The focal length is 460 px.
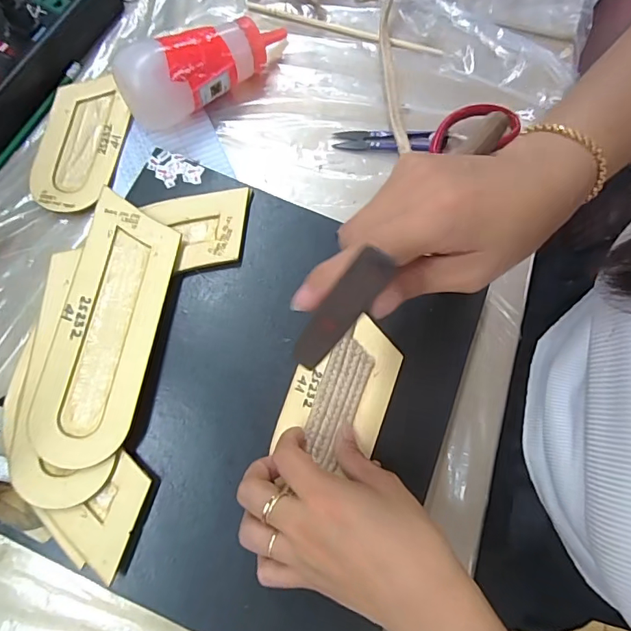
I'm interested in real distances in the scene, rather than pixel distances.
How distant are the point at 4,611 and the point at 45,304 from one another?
0.21m

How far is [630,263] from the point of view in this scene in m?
0.22

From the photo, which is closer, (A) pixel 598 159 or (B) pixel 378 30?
(A) pixel 598 159

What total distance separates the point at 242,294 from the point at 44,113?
0.26m

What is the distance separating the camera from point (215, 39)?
0.39 meters

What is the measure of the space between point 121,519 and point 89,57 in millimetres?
410

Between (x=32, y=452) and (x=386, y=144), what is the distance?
36.7 cm

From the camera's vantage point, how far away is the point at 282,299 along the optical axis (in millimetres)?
353

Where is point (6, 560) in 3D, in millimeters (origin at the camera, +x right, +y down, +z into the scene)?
(-214, 170, 315)

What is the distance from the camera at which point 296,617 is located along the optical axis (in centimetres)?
29.5

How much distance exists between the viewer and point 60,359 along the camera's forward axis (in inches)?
12.52

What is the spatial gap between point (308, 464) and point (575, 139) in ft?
0.77

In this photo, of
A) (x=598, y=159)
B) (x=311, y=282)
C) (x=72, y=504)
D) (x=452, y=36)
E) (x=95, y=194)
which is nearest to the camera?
(x=311, y=282)

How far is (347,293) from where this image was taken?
0.19 meters

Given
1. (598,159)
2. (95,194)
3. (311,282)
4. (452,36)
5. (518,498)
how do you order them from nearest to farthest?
(311,282) → (598,159) → (518,498) → (95,194) → (452,36)

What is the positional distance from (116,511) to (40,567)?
0.255ft

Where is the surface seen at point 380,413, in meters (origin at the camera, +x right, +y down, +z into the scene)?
(0.047, 0.070, 0.328)

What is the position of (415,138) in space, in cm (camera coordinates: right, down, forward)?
(9.1, -16.0, 41.2)

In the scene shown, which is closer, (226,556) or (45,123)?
(226,556)

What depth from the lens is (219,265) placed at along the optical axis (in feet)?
1.16

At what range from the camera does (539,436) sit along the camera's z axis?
0.32 meters

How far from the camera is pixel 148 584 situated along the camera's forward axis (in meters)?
0.30

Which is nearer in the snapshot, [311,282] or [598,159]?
[311,282]
